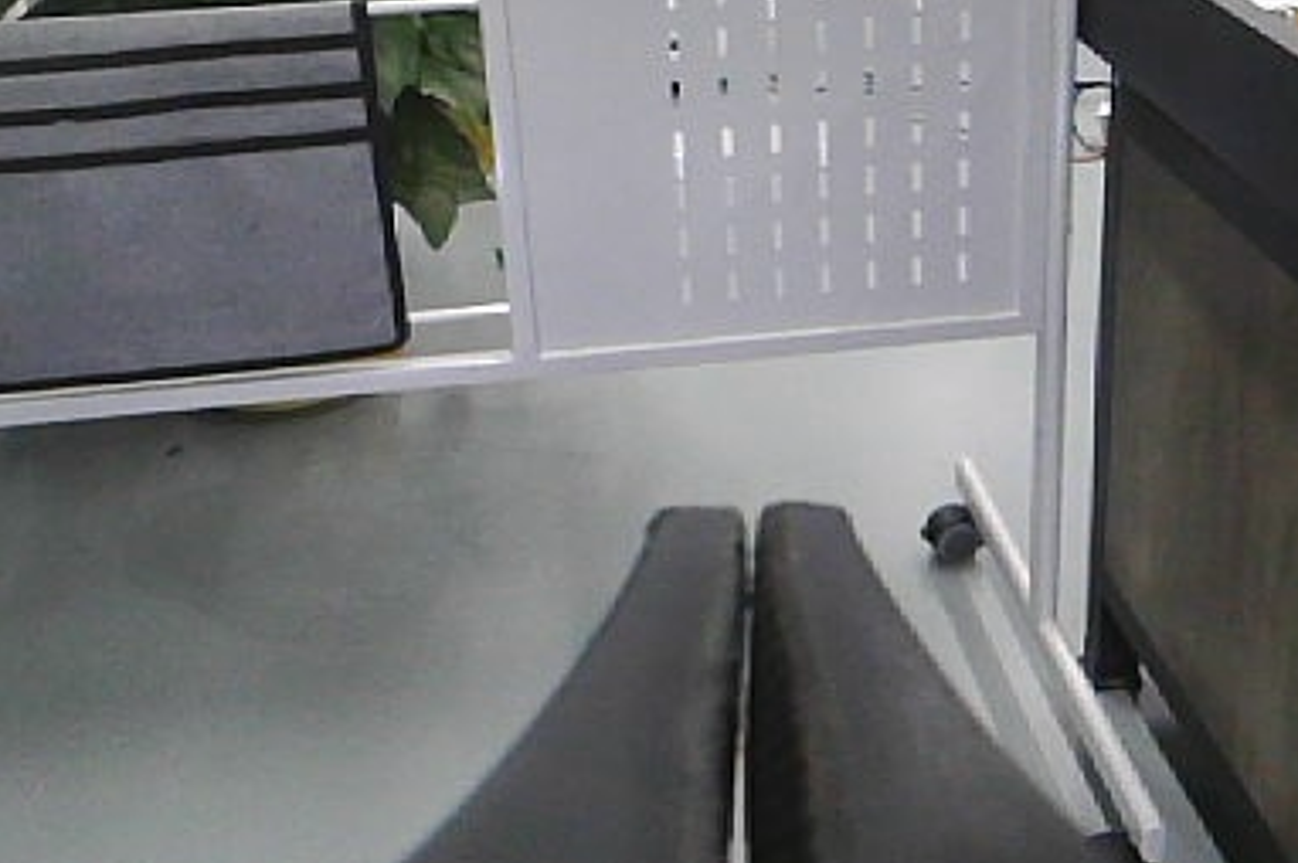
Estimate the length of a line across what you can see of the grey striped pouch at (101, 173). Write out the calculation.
Real size ~ 29.4 cm
Endpoints: (87, 17), (121, 379)
Apparent size = sqrt((121 - 87)**2 + (379 - 17)**2) = 364 px
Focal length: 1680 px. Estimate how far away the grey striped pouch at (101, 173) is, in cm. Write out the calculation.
Distance = focal length * real size / apparent size = 1680 * 29.4 / 364 = 135.7 cm
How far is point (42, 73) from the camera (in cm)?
124.5
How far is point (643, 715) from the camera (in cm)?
8.7
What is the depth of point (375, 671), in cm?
169.1
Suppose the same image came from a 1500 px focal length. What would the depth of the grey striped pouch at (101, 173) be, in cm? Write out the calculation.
Distance = focal length * real size / apparent size = 1500 * 29.4 / 364 = 121.2 cm
